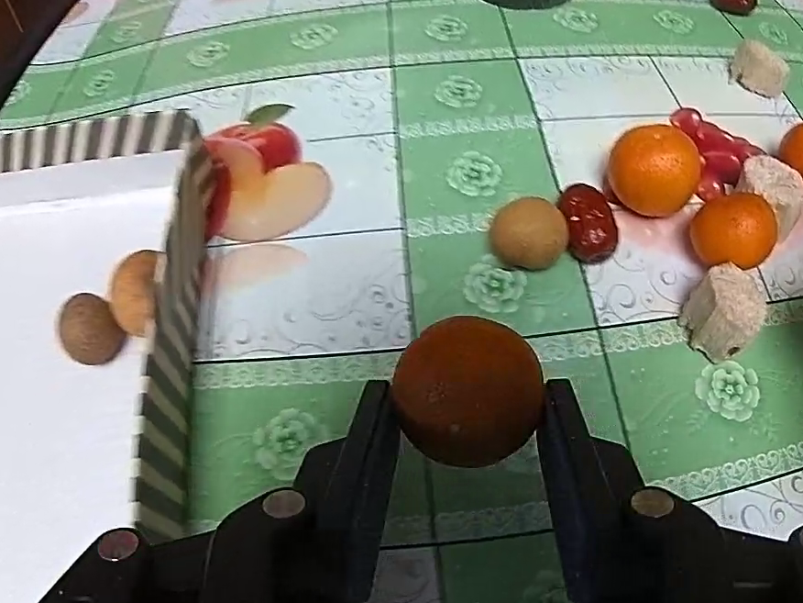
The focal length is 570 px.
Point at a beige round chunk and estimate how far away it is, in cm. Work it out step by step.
Position in the image: (526, 233)
Endpoints: (489, 233), (567, 233)
Size in the image = 567 − 489 = 78 px
Real size ≈ 2.5 cm
Distance = focal length × real size / size in the image = 570 × 2.5 / 78 = 18.3 cm
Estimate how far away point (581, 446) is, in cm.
9.3
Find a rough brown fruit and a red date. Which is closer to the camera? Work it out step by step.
Rough brown fruit: at (470, 383), depth ≈ 10.5 cm
Red date: at (582, 205), depth ≈ 18.4 cm
Compare the depths: 10.5 < 18.4
Answer: rough brown fruit
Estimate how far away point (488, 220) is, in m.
0.200
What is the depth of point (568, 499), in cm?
8.3
